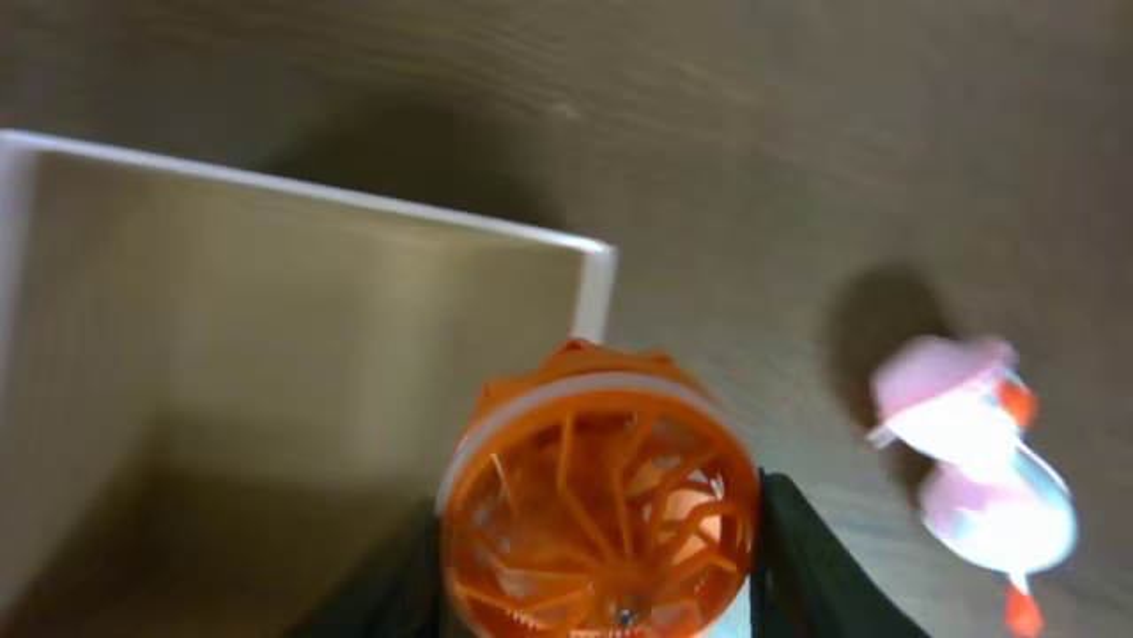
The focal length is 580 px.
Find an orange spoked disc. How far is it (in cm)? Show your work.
Pixel: (599, 497)
Edge pixels: (443, 489), (756, 489)
Apparent size = 756 - 443 = 313 px
Actual size ~ 4.7 cm
Depth = focal length * actual size / apparent size = 580 * 4.7 / 313 = 8.7 cm
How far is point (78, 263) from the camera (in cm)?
27.0
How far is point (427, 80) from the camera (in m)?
0.273
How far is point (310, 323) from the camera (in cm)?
27.3
